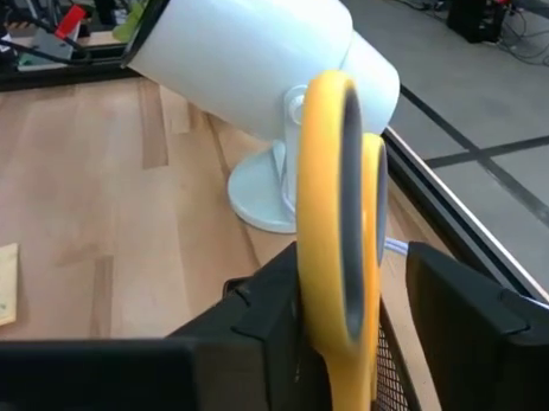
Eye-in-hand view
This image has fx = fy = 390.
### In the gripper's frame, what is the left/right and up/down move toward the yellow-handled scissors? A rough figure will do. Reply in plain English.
Slide 8 mm left and 35 mm up.

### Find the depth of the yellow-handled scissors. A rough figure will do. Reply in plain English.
Roughly 82 mm from the viewpoint.

